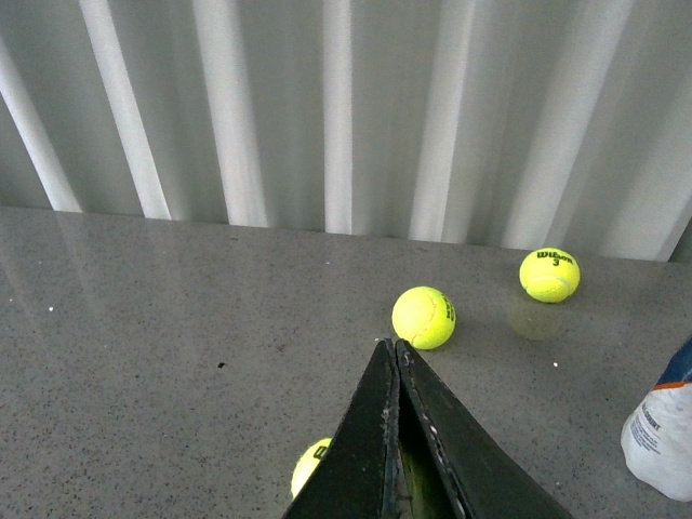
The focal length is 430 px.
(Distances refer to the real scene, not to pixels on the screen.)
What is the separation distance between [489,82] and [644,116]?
0.658 feet

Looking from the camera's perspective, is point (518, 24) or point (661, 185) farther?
point (661, 185)

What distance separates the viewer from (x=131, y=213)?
0.728 metres

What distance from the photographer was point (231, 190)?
662 mm

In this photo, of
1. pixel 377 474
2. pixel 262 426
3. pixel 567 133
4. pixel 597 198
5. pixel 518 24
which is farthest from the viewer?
pixel 597 198

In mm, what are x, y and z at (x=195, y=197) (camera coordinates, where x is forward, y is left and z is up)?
(698, 244, 111)

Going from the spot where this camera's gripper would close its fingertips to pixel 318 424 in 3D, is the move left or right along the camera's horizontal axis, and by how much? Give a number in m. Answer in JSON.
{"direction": "left", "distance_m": 0.033}

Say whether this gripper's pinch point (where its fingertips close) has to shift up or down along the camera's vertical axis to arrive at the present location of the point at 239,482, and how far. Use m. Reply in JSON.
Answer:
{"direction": "down", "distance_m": 0.152}

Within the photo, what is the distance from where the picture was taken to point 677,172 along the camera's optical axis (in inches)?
21.95

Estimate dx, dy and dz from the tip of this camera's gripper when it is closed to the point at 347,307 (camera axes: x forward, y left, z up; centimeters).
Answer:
(42.5, 0.7, -2.9)

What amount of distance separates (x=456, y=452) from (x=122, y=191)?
763mm

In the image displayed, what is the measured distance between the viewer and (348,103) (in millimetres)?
555

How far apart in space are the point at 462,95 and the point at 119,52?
43.6 cm

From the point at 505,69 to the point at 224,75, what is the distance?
0.352 m

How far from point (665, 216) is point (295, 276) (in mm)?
517

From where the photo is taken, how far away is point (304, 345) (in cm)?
47.1

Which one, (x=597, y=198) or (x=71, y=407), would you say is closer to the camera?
(x=71, y=407)

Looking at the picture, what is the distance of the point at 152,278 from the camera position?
564mm

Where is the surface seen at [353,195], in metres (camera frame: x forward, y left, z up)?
(0.630, -0.011, 0.103)

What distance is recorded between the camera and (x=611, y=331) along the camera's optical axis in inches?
20.10

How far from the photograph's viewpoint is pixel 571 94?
0.522 meters

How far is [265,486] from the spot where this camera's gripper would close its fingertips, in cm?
29.3

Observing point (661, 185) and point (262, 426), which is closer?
point (262, 426)

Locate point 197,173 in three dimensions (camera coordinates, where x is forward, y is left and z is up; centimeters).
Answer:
(67.2, 23.1, 14.4)

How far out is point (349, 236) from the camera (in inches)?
26.54

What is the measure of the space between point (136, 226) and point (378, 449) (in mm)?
701

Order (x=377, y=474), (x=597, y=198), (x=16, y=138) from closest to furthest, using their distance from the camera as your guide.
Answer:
1. (x=377, y=474)
2. (x=597, y=198)
3. (x=16, y=138)
